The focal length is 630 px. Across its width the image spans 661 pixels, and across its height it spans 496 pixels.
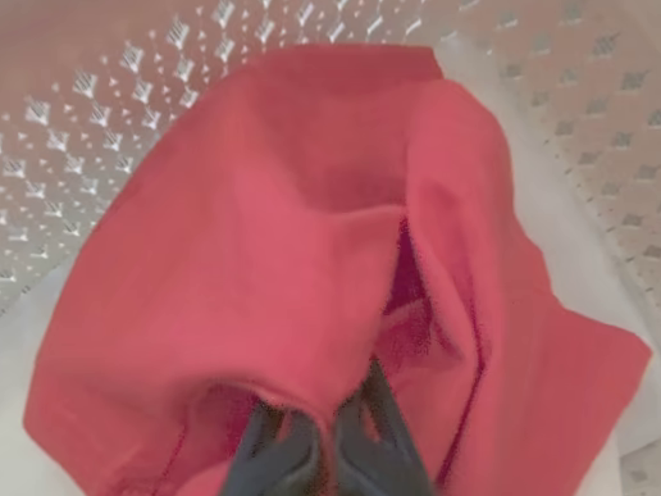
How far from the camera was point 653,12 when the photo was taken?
16.0 centimetres

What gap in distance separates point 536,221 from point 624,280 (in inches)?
1.57

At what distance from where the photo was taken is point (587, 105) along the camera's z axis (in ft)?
0.63

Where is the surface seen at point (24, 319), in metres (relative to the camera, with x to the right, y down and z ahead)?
(-0.089, 0.021, 0.183)

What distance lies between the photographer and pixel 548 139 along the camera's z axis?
212 millimetres

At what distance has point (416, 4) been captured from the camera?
0.574ft

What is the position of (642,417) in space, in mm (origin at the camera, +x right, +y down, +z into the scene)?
(118, 64, 231)

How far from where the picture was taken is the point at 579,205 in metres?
0.22

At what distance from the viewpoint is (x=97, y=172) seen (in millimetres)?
159

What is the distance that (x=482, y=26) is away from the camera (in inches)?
7.38

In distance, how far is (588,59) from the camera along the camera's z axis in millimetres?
181

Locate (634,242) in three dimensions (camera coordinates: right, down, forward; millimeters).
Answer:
(104, -2, 212)

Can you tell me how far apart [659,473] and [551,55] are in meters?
0.16

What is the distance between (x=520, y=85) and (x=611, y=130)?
32 millimetres

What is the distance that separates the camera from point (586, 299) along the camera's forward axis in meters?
0.22
